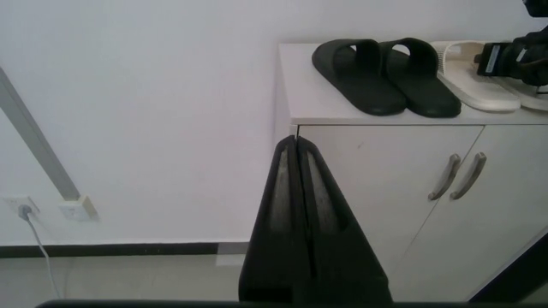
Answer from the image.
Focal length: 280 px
Guess how far the point at (446, 176) is from the lens. [cm] Leave out the unit.
Answer:
37.3
Guess how far the point at (157, 273) is from the lens. [cm] Leave out the unit.
Answer:
85.6
Guess how far the point at (62, 84) is from the lens. [cm] Leave out the unit.
Answer:
53.0
Guess how far the point at (496, 100) is from the lens. [cm] Leave out the unit.
Answer:
32.9
Guess how far the point at (354, 186) is from the lens. [cm] Leave out the unit.
Answer:
37.8
Guess how far the point at (42, 216) is from the lens. [cm] Leave out the unit.
Answer:
75.8
What's the camera depth reading for the point at (194, 121)? [cm] Leave out the unit.
Answer:
59.8
